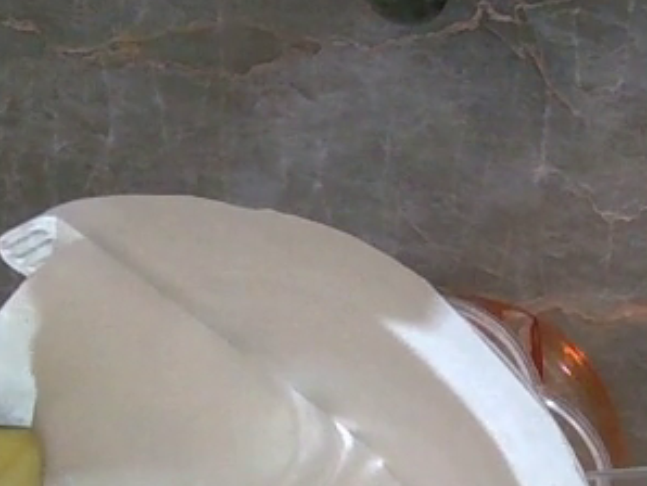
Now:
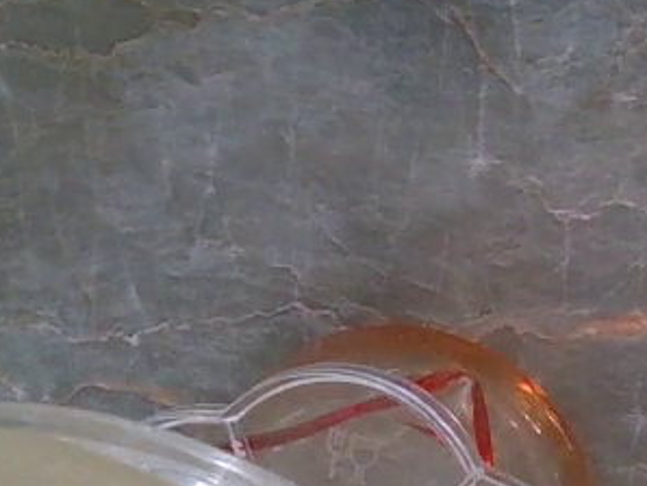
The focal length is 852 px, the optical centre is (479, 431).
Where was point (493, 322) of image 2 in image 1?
[546, 303]
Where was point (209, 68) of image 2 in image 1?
[325, 87]
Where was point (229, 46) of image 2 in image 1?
[342, 70]
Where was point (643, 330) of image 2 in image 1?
out of view
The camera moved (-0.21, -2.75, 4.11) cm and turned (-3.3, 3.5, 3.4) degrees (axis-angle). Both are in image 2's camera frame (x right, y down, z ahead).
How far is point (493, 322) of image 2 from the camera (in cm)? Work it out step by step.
In image 1: (546, 303)
Lens distortion: small
Corrected for the turn = (546, 303) rotated by (3.3, -3.5, -3.4) degrees = (485, 251)
Disparity in y = 251 - 322 = -71 px
Pixels from centre = 251 - 431 = -180 px
Depth = (focal length * move down - pixels from centre * move ahead) / disparity = (852 * (-2.75) - (-180) * 4.11) / (-71) = (-2343 - (-739.8)) / (-71) = -1603.2 / (-71) = 22.6 cm
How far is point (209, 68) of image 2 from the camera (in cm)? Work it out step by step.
In image 1: (325, 87)
Lens distortion: small
Corrected for the turn = (325, 87) rotated by (3.3, -3.5, -3.4) degrees = (243, 35)
Disparity in x = 243 - 209 = 34 px
Pixels from centre = 243 - 479 = -236 px
Depth = (focal length * move right - pixels from centre * move ahead) / disparity = (852 * (-0.21) - (-236) * 4.11) / 34 = (-178.92 - (-969.96)) / 34 = 791.04 / 34 = 23.3 cm
